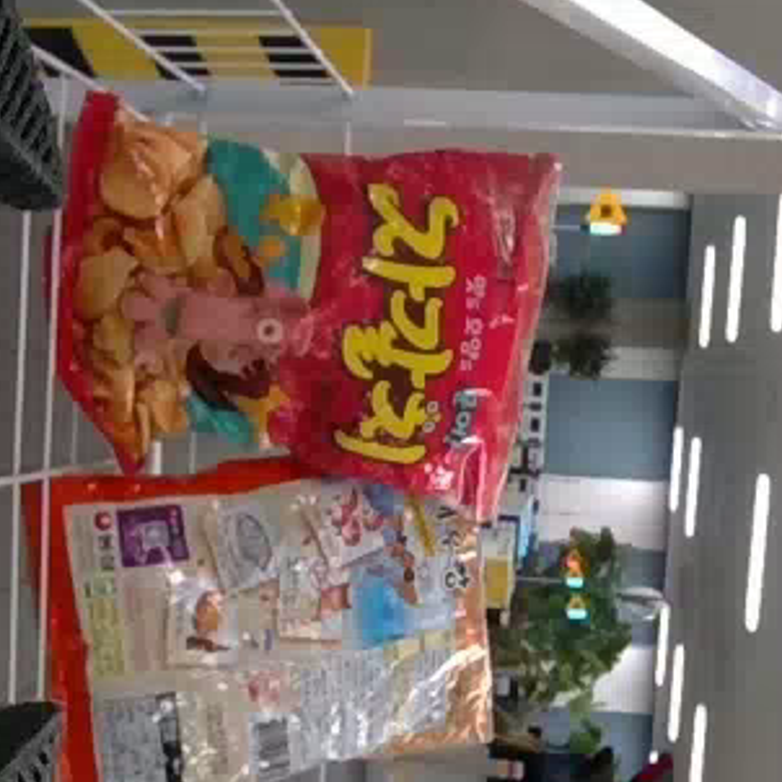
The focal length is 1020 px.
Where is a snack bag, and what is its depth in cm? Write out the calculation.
Pixel: (337, 309)
Edge pixels: (59, 273), (530, 342)
Apparent size = √((530 - 59)² + (342 - 273)²) = 476 px
Real size ≈ 21.0 cm
Depth = focal length × real size / apparent size = 1020 × 21.0 / 476 = 45.0 cm
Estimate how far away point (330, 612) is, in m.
0.472
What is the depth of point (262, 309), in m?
0.425
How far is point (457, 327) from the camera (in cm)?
45.3
